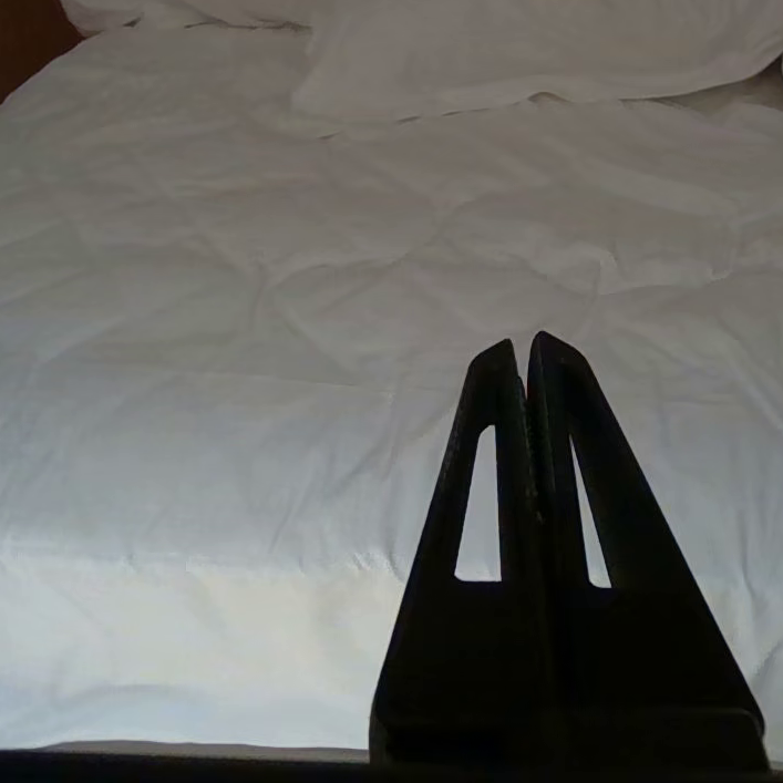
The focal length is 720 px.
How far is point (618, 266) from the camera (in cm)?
66.8
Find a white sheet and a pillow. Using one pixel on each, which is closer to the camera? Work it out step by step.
White sheet: pixel (111, 352), depth ≈ 60.0 cm
Pillow: pixel (426, 50), depth ≈ 90.1 cm
Depths: 60.0 < 90.1
Closer to the camera: white sheet
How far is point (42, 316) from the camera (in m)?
0.634
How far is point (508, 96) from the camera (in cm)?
91.6
